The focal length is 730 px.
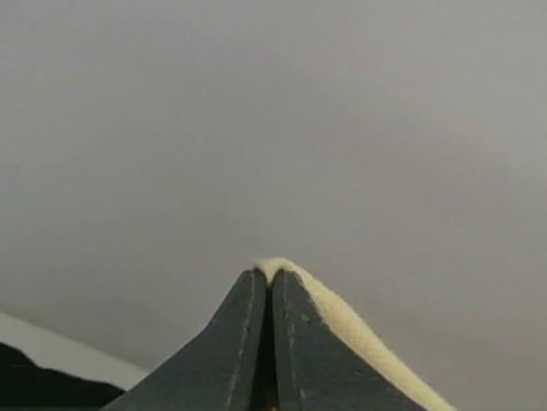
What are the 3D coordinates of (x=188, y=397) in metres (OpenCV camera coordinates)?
(-0.010, 0.022, 0.082)

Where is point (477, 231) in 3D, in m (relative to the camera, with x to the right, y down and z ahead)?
(0.156, 0.020, 0.553)

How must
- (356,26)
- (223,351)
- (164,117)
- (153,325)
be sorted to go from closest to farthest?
(223,351)
(356,26)
(164,117)
(153,325)

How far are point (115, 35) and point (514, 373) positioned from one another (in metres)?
0.443

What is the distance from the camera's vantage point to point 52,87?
55.7cm

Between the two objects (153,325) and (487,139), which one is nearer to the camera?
(487,139)

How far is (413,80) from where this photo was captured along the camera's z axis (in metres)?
0.485

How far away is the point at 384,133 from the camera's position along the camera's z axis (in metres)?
0.516

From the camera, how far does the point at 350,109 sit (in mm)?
510

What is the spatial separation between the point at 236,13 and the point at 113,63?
0.350 ft

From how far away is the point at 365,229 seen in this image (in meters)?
0.576

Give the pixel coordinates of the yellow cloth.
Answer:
(356, 340)

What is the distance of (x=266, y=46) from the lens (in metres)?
0.494

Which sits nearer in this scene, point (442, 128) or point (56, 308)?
point (442, 128)

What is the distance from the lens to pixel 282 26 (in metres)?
0.482

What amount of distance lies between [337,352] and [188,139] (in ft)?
1.549

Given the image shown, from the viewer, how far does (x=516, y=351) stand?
62.4 cm

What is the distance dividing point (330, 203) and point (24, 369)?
1.198ft
